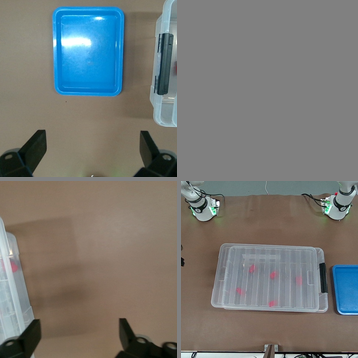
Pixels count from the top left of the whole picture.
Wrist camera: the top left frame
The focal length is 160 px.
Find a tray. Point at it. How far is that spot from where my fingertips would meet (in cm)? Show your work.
Where the fingertips would meet: pixel (93, 140), depth: about 16.4 cm
Tray: pixel (88, 49), depth: about 62.8 cm
Forward = object depth - fingertip depth = 62.8 - 16.4 = 46.4 cm
Right of the fingertips: about -4.6 cm
Down from the fingertips: about -18.2 cm
Total distance = sqrt(forward^2 + right^2 + down^2) = sqrt(46.4^2 + (-4.6)^2 + (-18.2)^2) = 50.1 cm
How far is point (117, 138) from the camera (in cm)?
68.9
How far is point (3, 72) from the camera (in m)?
0.66
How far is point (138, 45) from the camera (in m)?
0.62
